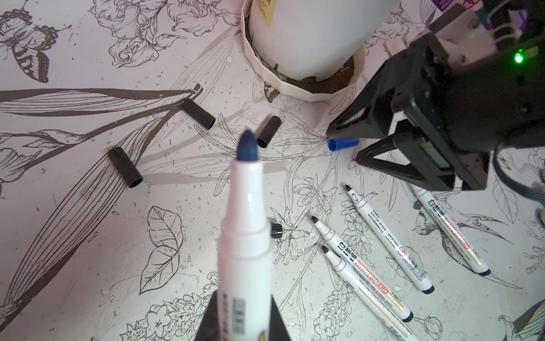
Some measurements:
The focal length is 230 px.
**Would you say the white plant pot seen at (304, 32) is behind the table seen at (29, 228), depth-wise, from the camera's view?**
yes

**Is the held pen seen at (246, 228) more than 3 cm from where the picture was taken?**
yes

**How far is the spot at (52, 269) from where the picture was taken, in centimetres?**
15.7 cm

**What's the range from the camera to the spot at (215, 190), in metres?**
0.220 m

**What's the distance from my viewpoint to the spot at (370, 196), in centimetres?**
28.3 cm

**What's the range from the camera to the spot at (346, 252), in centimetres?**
23.8 cm

